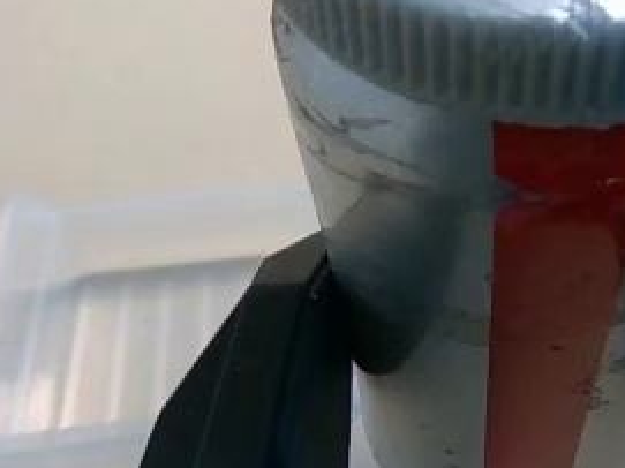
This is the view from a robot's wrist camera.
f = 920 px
What's the camera depth reading for the surface at (310, 266)? In cm, please.
Answer:
Looks like 11 cm.
Which is nearest the camera out of the box at (118, 353) and the surface at (478, 88)?
Answer:
I'd say the surface at (478, 88).
Tell me how far into the scene the bottle at (554, 259) sits, measured from the camera. In cm, please.
Answer:
Its depth is about 8 cm.
From where this photo was taken, how far away is the surface at (404, 107)? In cm, please.
Answer:
7 cm, roughly.
how about the surface at (559, 305), is it farther than 20 cm from the camera
(Y/N)
Answer:
N.
Find the depth of the surface at (388, 84). In cm, please.
Answer:
Somewhere near 7 cm.
Can you tell how far the surface at (480, 164) is from the camera? In cm, please.
Answer:
I'd say 7 cm.
What's the depth to the surface at (337, 17)? In cm, please.
Answer:
Roughly 7 cm from the viewpoint.
